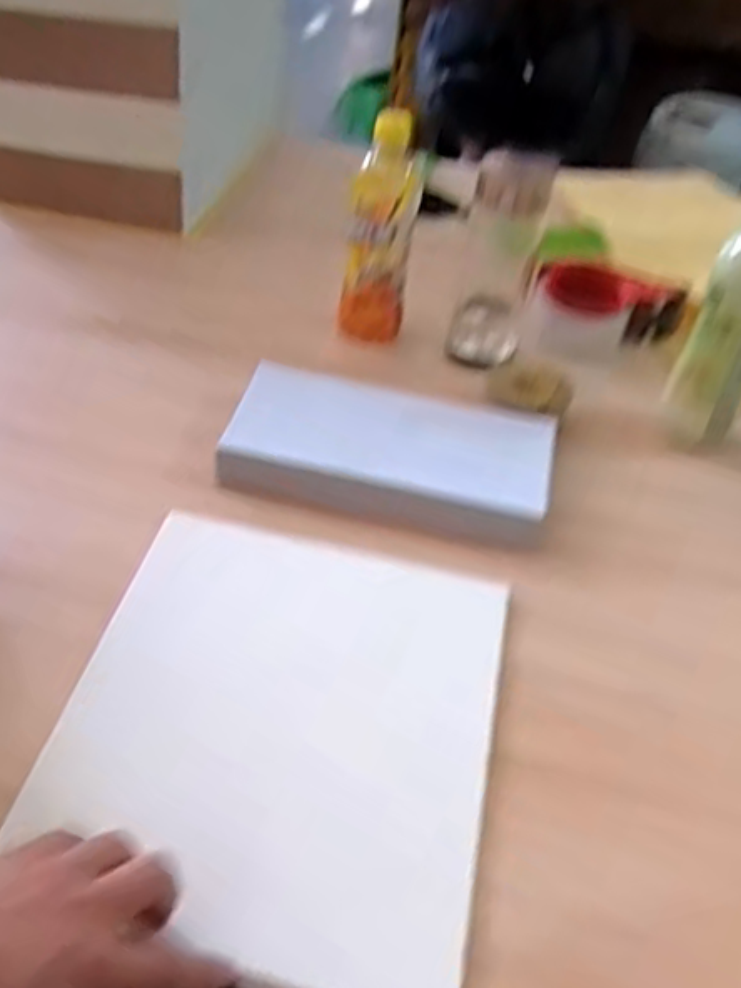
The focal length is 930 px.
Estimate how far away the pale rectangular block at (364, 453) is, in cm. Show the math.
Edges: (227, 422), (549, 486)
Actual size ≈ 26.4 cm
Size in pixels = sqrt((549 - 227)^2 + (486 - 422)^2) = 328 px
Distance = focal length * actual size / size in pixels = 930 * 26.4 / 328 = 74.9 cm
